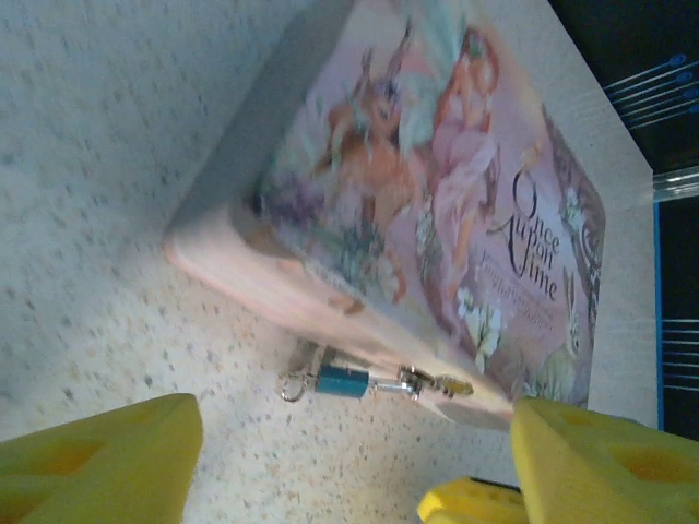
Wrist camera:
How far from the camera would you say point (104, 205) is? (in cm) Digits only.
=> 17.0
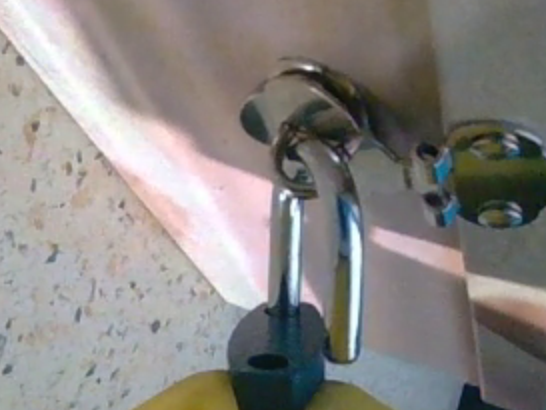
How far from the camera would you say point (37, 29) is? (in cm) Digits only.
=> 10.9
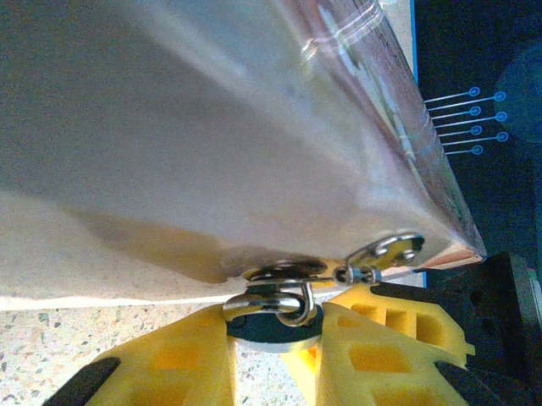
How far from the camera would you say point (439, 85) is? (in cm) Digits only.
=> 65.2
